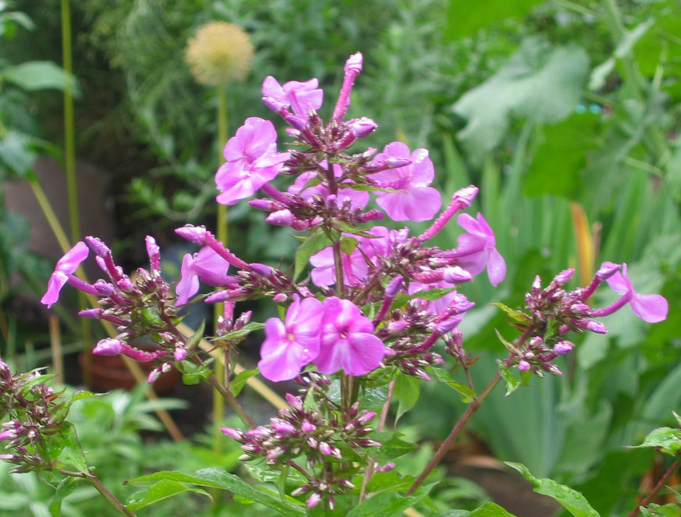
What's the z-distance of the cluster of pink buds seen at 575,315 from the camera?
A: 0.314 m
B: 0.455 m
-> A: 0.314 m
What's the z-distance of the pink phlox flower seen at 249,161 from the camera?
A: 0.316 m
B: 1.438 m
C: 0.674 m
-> A: 0.316 m
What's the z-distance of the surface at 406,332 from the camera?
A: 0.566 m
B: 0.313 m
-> B: 0.313 m
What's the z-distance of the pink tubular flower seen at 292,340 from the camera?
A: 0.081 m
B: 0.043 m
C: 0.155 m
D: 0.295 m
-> D: 0.295 m
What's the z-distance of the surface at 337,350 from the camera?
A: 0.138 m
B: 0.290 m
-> B: 0.290 m
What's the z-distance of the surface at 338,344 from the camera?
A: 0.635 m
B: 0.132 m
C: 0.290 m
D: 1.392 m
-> C: 0.290 m
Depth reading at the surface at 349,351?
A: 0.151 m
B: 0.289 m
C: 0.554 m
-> B: 0.289 m
